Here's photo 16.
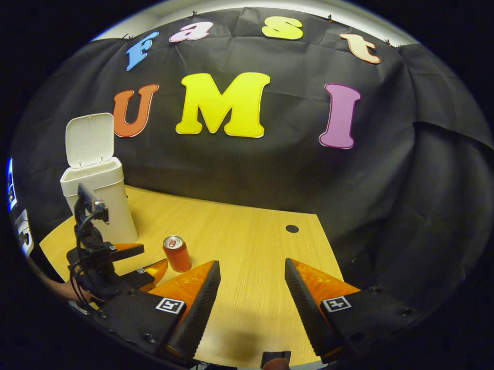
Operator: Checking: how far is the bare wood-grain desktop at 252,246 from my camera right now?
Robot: approx. 0.508 m
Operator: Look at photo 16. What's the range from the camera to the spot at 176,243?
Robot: approx. 0.349 m
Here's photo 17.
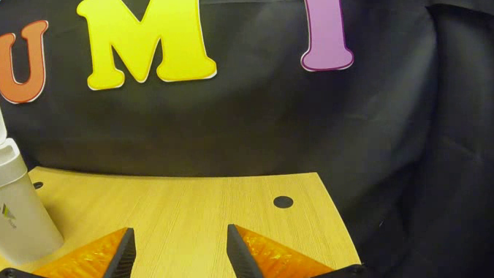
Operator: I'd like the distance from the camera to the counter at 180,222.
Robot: approx. 0.524 m
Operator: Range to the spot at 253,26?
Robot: approx. 0.505 m
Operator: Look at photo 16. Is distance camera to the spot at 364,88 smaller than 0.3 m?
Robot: no
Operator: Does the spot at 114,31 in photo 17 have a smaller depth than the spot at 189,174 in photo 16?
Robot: yes
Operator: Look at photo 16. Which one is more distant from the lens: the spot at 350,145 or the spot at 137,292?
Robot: the spot at 350,145
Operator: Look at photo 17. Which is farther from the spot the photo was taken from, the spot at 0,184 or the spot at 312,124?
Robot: the spot at 312,124
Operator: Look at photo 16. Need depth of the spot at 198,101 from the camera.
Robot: approx. 0.558 m
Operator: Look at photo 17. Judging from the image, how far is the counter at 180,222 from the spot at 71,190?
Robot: approx. 0.396 m
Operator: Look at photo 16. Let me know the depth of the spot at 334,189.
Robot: approx. 0.643 m
